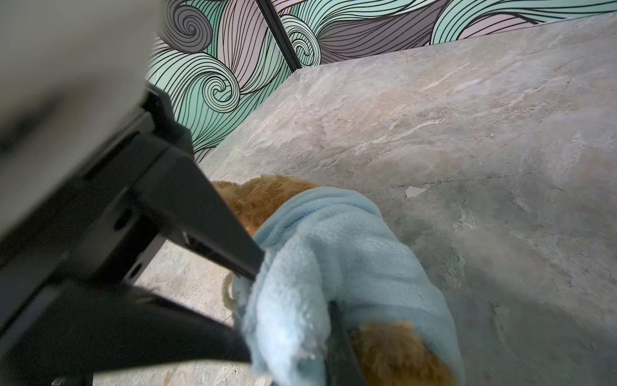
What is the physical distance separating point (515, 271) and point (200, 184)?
0.682ft

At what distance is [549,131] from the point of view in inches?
8.14

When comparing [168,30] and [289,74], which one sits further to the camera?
[289,74]

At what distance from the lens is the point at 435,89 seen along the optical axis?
32.4 centimetres

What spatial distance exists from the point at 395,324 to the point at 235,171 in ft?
1.441

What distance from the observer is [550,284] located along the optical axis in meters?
0.143

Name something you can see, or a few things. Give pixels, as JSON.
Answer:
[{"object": "light blue shirt", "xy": [350, 261]}]

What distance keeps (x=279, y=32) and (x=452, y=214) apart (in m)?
0.733

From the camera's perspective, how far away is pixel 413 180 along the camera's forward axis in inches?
9.58

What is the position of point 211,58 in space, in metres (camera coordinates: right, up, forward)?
(-0.295, 0.341, 0.603)

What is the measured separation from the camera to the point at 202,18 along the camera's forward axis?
0.570 metres

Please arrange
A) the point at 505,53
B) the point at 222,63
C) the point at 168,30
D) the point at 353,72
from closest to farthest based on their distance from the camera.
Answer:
the point at 505,53
the point at 353,72
the point at 168,30
the point at 222,63

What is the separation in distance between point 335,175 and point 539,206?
0.669 ft

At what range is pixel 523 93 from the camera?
0.812 ft

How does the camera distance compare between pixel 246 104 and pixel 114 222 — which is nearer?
pixel 114 222

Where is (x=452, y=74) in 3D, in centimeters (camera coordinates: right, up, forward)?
(20.3, 16.2, 32.8)

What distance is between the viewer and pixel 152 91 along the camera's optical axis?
0.080 meters

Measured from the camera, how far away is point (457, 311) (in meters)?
0.156
